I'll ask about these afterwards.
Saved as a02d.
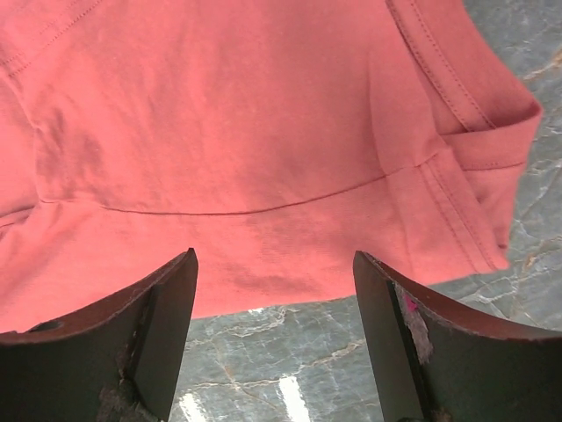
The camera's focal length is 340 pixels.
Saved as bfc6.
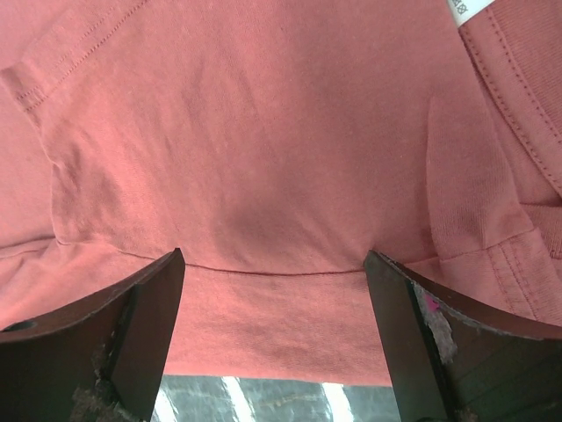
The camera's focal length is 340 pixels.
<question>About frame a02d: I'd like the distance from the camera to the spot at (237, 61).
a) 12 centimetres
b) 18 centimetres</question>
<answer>b</answer>
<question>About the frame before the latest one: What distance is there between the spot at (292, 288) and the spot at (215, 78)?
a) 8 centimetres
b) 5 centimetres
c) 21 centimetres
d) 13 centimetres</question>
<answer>d</answer>
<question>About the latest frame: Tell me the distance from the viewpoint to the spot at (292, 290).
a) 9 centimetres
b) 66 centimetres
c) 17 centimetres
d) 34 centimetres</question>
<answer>c</answer>
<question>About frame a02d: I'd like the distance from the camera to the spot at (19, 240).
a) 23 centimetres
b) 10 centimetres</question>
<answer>a</answer>
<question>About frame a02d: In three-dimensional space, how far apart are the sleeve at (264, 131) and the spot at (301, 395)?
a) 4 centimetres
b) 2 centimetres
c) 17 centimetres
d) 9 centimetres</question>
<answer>c</answer>
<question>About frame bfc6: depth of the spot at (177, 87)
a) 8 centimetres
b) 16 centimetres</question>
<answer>b</answer>
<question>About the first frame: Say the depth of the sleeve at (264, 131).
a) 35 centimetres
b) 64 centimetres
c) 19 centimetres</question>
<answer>c</answer>
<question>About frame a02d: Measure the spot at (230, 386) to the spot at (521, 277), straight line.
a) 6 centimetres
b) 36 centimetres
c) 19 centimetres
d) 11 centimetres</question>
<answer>c</answer>
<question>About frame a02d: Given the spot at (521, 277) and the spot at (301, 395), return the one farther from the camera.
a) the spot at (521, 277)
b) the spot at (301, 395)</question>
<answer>b</answer>
